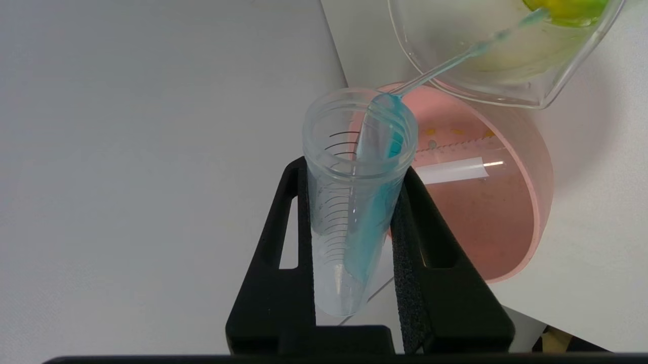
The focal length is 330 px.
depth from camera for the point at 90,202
Approximately 23.7 centimeters
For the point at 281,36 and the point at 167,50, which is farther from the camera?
The point at 281,36
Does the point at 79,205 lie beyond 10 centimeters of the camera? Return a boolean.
True
